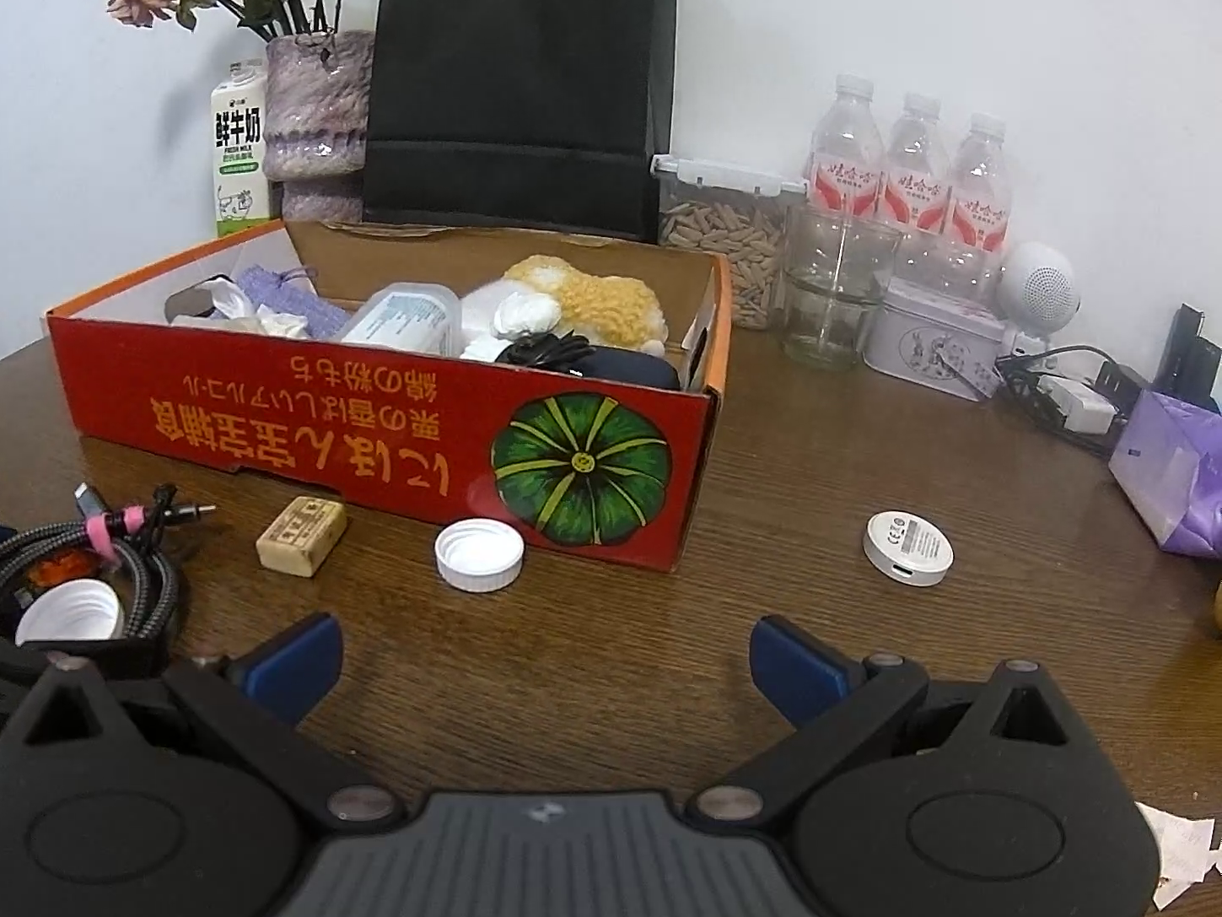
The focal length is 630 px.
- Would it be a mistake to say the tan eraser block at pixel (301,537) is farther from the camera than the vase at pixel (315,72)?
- yes
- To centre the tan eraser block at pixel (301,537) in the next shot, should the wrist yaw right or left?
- left
